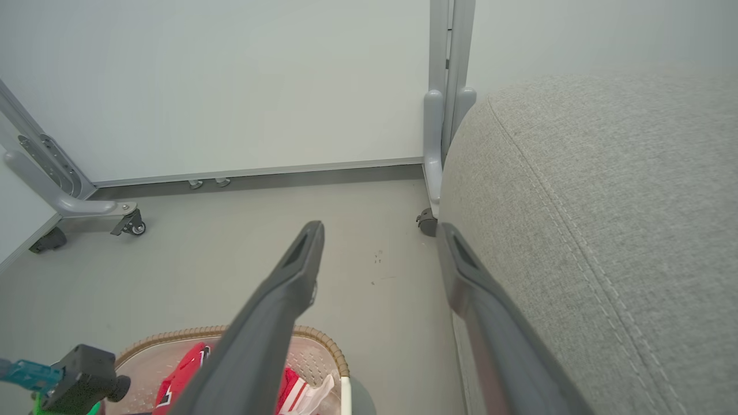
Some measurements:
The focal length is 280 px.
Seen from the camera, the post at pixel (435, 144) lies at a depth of 65.5 cm.
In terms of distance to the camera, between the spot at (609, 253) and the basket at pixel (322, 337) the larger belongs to the basket at pixel (322, 337).
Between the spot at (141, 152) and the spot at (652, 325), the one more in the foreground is the spot at (652, 325).
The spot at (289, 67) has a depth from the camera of 56.8 cm.
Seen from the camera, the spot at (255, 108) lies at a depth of 62.6 cm.
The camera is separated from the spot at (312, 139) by 67.5 cm.
